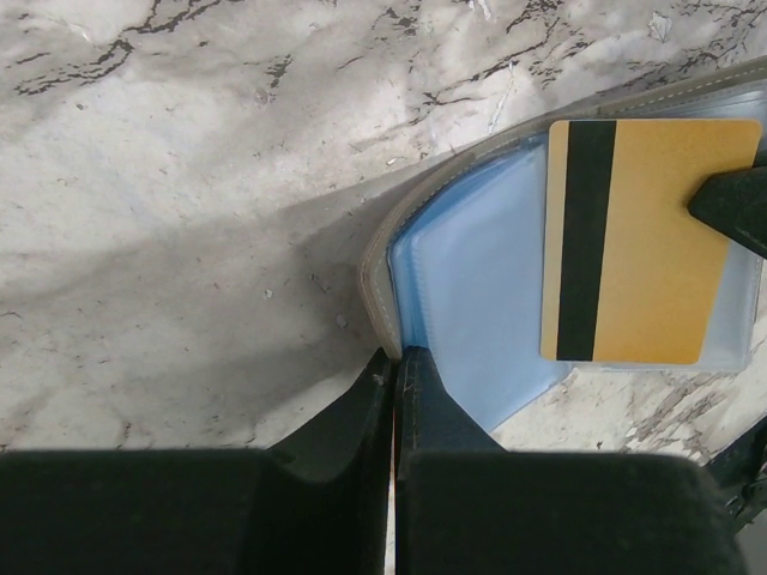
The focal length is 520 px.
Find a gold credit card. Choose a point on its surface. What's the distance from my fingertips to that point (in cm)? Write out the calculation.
Where the fingertips would meet: pixel (400, 359), depth ≈ 14.9 cm
Gold credit card: pixel (634, 258), depth ≈ 15.8 cm
Forward = object depth - fingertip depth = 15.8 - 14.9 = 0.9 cm
Right of the fingertips ≈ 7.1 cm
Down from the fingertips ≈ -2.9 cm
Total distance = sqrt(forward^2 + right^2 + down^2) = sqrt(0.9^2 + 7.1^2 + (-2.9)^2) = 7.7 cm
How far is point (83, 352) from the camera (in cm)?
11.6
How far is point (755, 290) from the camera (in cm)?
16.6
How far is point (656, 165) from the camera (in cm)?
14.6
